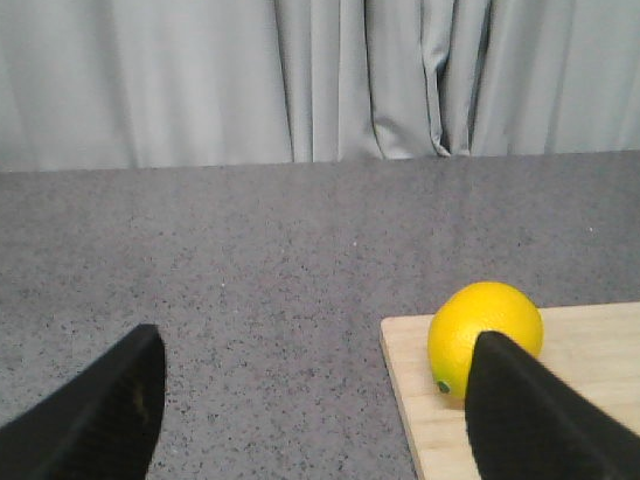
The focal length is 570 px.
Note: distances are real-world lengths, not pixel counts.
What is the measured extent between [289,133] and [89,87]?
9.48 inches

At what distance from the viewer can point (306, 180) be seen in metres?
0.696

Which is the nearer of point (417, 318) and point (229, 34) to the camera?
point (417, 318)

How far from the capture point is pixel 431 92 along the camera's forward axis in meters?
0.679

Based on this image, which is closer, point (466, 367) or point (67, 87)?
point (466, 367)

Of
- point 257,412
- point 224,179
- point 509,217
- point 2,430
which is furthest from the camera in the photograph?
point 224,179

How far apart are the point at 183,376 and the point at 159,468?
0.076 meters

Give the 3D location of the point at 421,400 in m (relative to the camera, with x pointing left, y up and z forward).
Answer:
(-0.067, -0.105, 0.390)

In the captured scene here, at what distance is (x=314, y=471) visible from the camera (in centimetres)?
36.8

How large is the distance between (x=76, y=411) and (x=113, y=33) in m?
0.650

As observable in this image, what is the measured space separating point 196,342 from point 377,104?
1.294ft

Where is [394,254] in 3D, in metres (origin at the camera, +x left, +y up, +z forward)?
(-0.073, -0.014, 0.564)

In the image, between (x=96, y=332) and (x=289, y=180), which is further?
(x=289, y=180)

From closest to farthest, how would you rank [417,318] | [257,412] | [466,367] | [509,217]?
1. [466,367]
2. [257,412]
3. [417,318]
4. [509,217]

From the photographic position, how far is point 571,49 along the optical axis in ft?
2.373

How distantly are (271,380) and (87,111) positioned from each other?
0.431 metres

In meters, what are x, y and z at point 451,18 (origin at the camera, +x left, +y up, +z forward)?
(-0.148, 0.250, 0.638)

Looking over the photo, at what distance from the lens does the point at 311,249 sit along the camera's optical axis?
22.46 inches

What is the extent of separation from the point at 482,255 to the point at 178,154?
1.295ft

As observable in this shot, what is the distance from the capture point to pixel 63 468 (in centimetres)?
7.4

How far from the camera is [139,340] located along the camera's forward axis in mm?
106

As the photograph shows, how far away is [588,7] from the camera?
696 millimetres

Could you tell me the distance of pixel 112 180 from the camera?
0.694m
